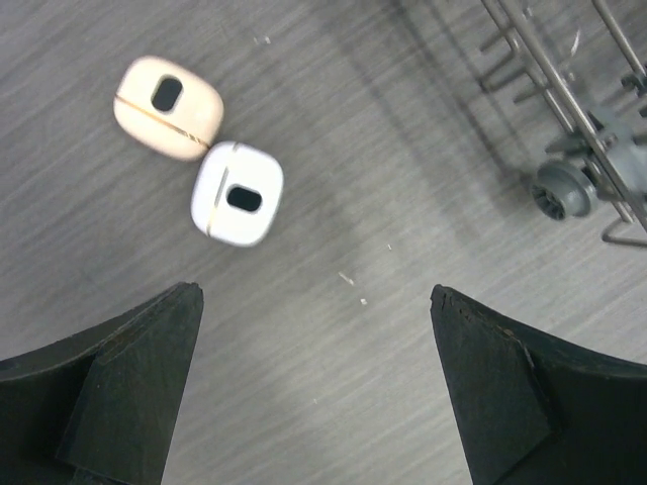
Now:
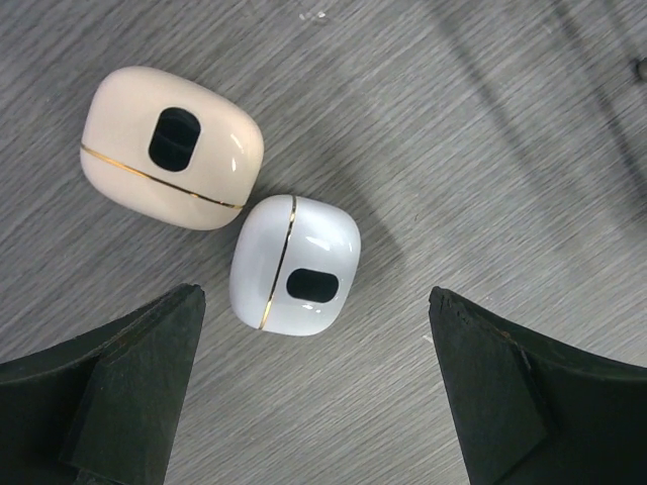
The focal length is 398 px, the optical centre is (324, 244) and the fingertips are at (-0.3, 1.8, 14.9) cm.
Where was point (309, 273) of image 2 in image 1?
[242, 188]
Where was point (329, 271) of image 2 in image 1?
[255, 188]
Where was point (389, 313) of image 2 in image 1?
[310, 249]
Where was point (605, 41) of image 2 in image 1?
[454, 64]
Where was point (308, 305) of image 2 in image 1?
[240, 212]
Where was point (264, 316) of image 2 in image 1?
[210, 219]
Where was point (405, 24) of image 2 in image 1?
[318, 46]
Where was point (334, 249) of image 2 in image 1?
[260, 174]
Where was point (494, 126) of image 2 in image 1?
[382, 113]
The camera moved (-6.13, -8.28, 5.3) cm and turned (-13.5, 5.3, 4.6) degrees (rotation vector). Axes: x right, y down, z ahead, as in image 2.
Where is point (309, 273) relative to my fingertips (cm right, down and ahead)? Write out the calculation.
In image 1: (242, 188)
Lens distortion: small
With the camera's turn undone = (242, 188) rotated by (13.5, -5.3, -4.6) degrees = (187, 94)
Parallax in y = 94 − 273 = -179 px
Pixels from centre = 94 − 244 = -150 px
Depth = (focal length × move down − pixels from centre × move ahead) / parallax = (398 × (-8.28) − (-150) × 5.3) / (-179) = (-3295.44 − (-795)) / (-179) = -2500.44 / (-179) = 14.0 cm
Right of the camera = (x − centre x) × depth / focal length = (309 − 324) × 14.0 / 398 = -0.5 cm
Down from the camera = (y − centre y) × depth / focal length = (273 − 244) × 14.0 / 398 = 1.0 cm
Offset = (right, down, depth) − fingertips = (-0.5, 1.0, 14.0) − (-0.3, 1.8, 14.9) = (-0.2, -0.8, -0.9) cm
Between the fingers? maybe
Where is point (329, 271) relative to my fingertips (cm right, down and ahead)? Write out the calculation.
In image 1: (255, 188)
Lens distortion: small
With the camera's turn undone = (255, 188) rotated by (13.5, -5.3, -4.6) degrees = (202, 93)
Parallax in y = 93 − 271 = -178 px
Pixels from centre = 93 − 244 = -151 px
Depth = (focal length × move down − pixels from centre × move ahead) / parallax = (398 × (-8.28) − (-151) × 5.3) / (-178) = (-3295.44 − (-800.3)) / (-178) = -2495.14 / (-178) = 14.0 cm
Right of the camera = (x − centre x) × depth / focal length = (329 − 324) × 14.0 / 398 = 0.2 cm
Down from the camera = (y − centre y) × depth / focal length = (271 − 244) × 14.0 / 398 = 0.9 cm
Offset = (right, down, depth) − fingertips = (0.2, 0.9, 14.0) − (-0.3, 1.8, 14.9) = (0.5, -0.9, -0.9) cm
Between the fingers? maybe
